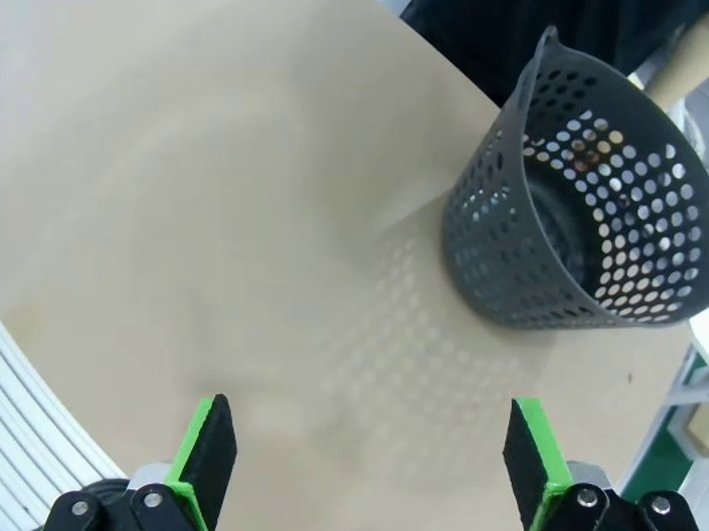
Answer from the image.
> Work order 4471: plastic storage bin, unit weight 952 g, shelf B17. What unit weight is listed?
The listed unit weight is 952 g.
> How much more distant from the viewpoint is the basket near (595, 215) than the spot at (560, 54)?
Roughly 0.164 m.
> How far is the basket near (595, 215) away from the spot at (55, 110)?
Roughly 0.633 m.
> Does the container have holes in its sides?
Yes, many round ones.
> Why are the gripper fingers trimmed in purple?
The trim on the gripper fingers is bright green, not purple.
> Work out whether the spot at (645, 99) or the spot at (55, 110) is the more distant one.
The spot at (55, 110).
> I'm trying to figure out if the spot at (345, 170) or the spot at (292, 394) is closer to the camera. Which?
The spot at (292, 394).
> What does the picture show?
A dark grey perforated basket stands on a beige surface, with two black and green gripper fingers at the bottom edge of the view.
